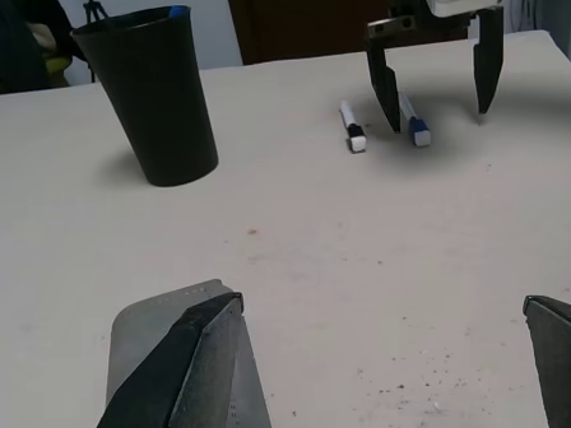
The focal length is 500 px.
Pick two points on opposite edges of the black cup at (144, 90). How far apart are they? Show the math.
True span ≈ 13.1 cm
Edge pixels: (129, 14), (163, 185)
Span in pixels = √((163 - 129)² + (185 - 14)²) = 174 px
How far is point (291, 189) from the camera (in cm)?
35.0
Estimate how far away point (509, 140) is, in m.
0.361
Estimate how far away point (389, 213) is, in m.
0.306
